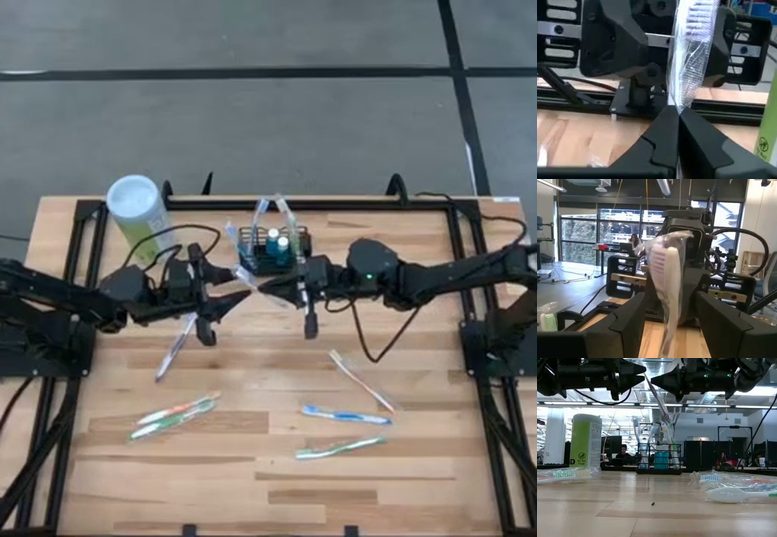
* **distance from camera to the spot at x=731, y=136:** 20.6 inches
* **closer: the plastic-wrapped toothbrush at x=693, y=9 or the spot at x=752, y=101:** the plastic-wrapped toothbrush at x=693, y=9
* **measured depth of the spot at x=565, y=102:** 21.9 inches
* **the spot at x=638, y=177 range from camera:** 1.4 inches
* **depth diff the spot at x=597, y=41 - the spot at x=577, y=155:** -10.5 inches
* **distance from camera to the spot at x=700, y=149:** 2.7 inches
